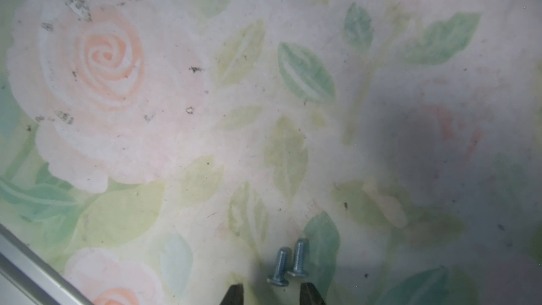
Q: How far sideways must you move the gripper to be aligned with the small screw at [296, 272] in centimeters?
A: right 1.6
